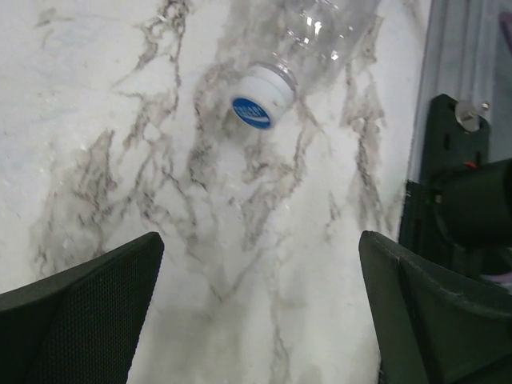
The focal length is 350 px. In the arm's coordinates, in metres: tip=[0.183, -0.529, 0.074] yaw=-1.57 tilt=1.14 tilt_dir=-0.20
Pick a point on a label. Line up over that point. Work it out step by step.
Label: pixel (249, 111)
Spot straight below the gripper: (221, 248)
Offset right in the image ≈ 0.004 m
Offset up in the image ≈ 0.073 m
Image right, in the arm's axes = (cos(yaw), sin(yaw)) = (cos(-1.57), sin(-1.57)) = (0.001, -1.000)
Image up, in the arm's axes = (-sin(yaw), cos(yaw)) = (1.000, 0.001)
Move = offset right × image right + offset up × image up = 0.004 × (0.001, -1.000) + 0.073 × (1.000, 0.001) = (0.073, -0.004) m
Goal = tip + move = (0.183, -0.529) + (0.073, -0.004) = (0.256, -0.533) m
Distance to move = √(0.073² + (-0.004)²) = 0.073 m
Already lined up (within 0.02 m)? 0.073 ≥ 0.02, so no
